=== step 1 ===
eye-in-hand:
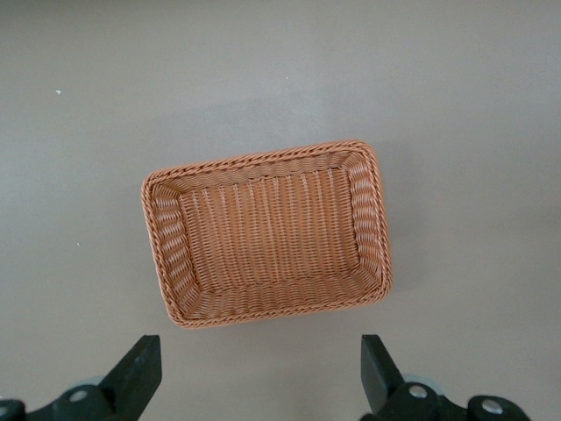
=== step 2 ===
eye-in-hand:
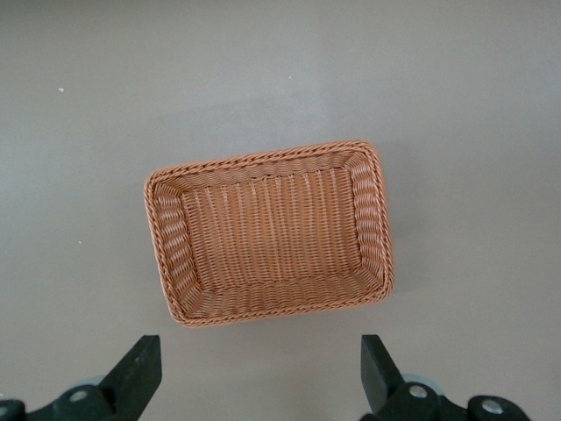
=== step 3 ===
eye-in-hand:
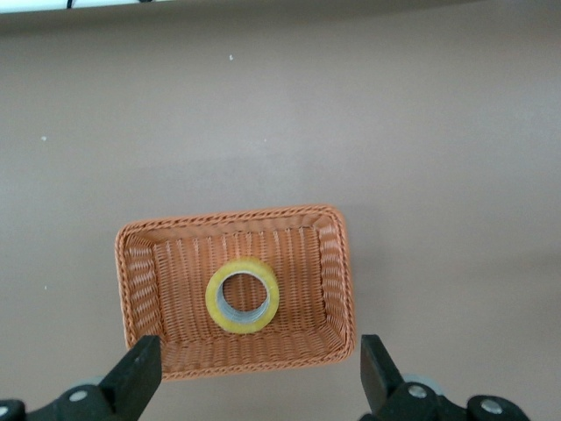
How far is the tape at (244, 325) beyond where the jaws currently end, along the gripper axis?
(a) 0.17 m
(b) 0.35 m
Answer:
b
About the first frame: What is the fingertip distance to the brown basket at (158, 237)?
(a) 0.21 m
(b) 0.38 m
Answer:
b
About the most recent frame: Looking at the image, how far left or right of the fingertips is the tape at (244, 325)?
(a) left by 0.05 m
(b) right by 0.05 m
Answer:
a
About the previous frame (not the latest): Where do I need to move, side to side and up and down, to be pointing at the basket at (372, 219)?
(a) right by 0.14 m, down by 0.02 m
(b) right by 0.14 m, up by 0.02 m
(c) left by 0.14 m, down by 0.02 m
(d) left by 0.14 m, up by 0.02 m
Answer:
b
